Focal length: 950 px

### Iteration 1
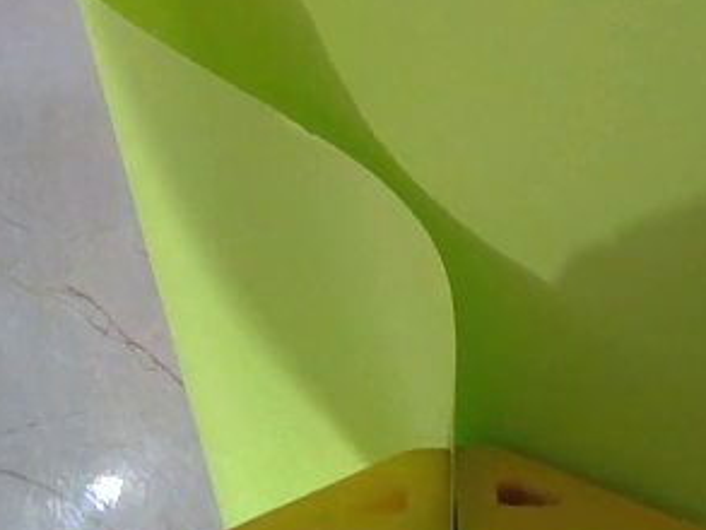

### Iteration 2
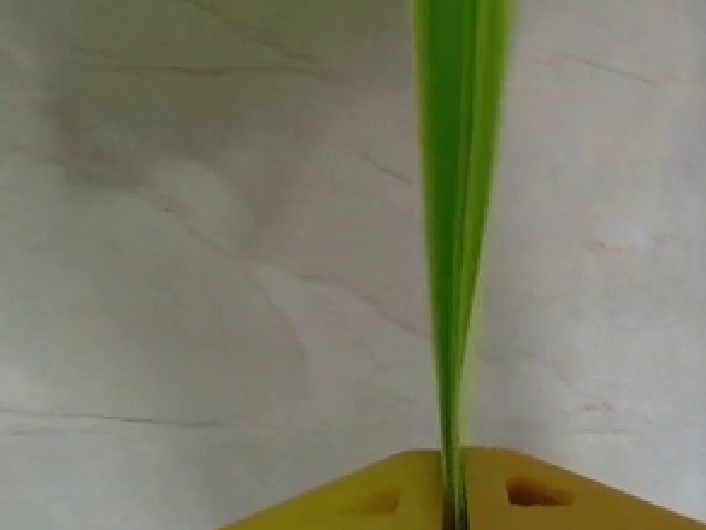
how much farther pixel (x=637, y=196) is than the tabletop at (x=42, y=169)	6.1 centimeters.
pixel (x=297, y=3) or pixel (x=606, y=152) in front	Pixel (x=297, y=3).
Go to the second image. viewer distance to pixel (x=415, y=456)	9.0 centimeters.
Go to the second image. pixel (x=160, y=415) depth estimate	18.0 centimeters.
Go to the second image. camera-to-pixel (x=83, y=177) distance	15.9 centimeters.
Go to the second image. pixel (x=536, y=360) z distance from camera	21.9 centimeters.
